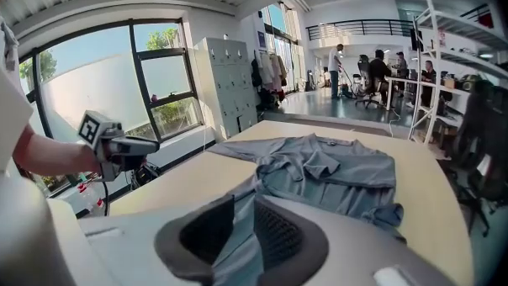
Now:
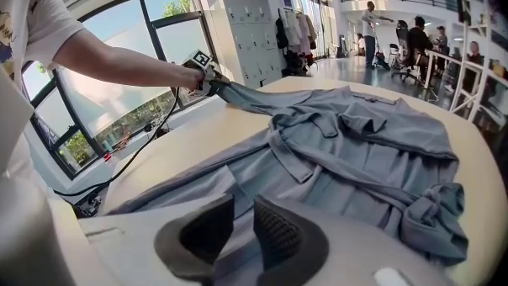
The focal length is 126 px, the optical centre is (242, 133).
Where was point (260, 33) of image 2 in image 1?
[237, 73]
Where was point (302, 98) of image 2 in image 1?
[277, 146]
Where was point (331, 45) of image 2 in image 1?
[300, 79]
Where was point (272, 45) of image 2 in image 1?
[248, 84]
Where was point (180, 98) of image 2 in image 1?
[157, 129]
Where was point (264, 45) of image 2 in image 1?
[241, 84]
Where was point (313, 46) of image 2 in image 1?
[283, 83]
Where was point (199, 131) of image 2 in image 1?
[193, 177]
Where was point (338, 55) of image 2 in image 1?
[306, 89]
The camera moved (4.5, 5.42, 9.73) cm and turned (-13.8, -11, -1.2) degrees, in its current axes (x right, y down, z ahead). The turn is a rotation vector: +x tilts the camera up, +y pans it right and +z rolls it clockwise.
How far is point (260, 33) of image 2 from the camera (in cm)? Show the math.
In image 1: (237, 73)
Lens distortion: too large to triangulate
Estimated depth ≈ 169.7 cm
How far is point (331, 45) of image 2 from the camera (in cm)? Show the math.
In image 1: (300, 79)
Lens distortion: too large to triangulate
Estimated depth ≈ 431.0 cm
